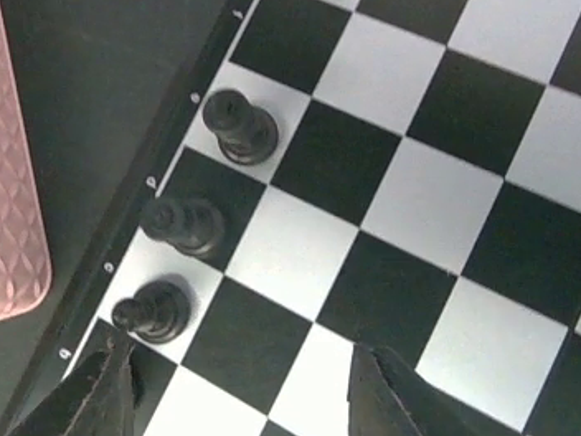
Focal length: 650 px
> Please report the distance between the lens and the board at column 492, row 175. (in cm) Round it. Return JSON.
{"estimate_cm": 20}
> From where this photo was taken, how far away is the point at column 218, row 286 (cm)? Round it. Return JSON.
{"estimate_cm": 21}
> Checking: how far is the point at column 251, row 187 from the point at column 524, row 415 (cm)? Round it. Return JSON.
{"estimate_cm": 10}
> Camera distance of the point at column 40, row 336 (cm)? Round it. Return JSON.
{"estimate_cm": 23}
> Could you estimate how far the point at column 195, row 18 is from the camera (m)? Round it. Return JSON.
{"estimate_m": 0.23}
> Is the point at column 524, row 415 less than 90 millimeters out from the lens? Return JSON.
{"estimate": false}
